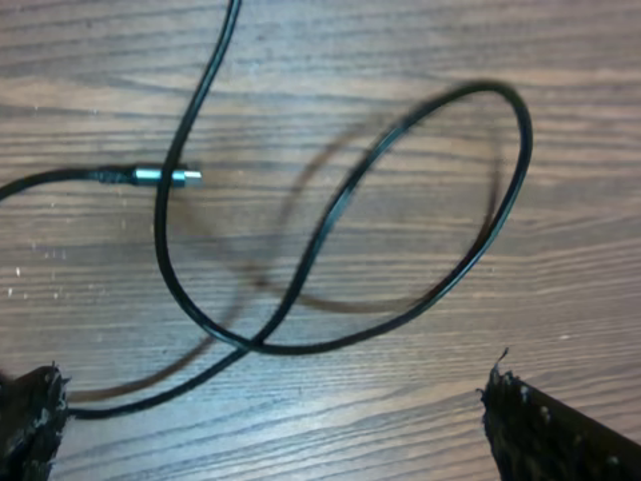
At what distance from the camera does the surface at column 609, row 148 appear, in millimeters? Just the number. 232
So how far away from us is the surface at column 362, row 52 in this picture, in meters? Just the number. 0.196
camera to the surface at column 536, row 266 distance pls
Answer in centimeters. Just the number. 24.1
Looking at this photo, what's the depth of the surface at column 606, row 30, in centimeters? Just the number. 21.7
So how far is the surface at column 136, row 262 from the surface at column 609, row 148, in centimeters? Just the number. 24.2
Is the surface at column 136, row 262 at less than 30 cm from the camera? yes
